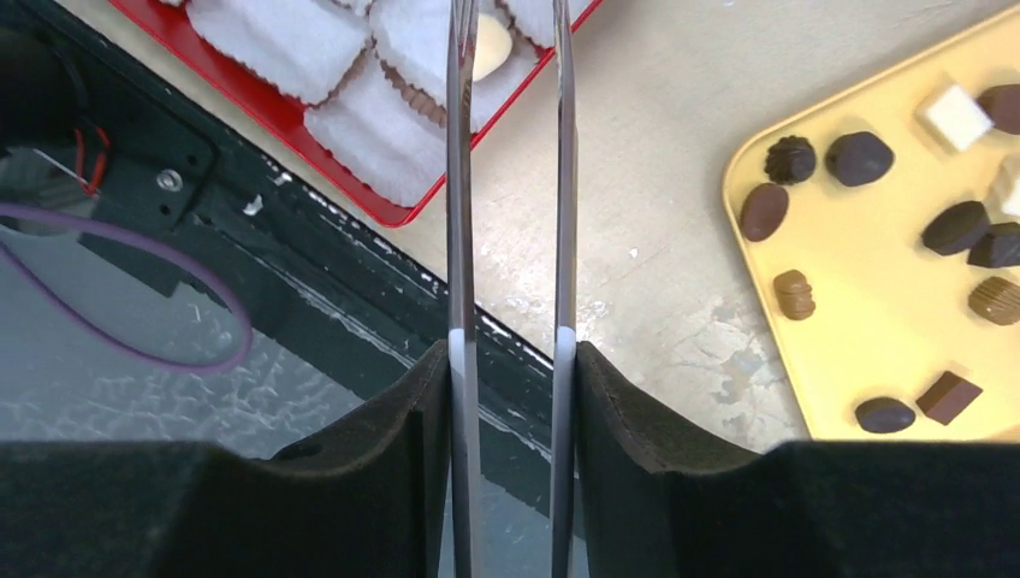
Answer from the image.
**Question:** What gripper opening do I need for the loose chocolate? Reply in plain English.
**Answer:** It measures about 2.5 cm.

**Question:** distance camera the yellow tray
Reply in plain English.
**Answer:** Somewhere near 34.1 cm.

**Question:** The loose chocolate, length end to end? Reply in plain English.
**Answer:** About 3.6 cm, I think.

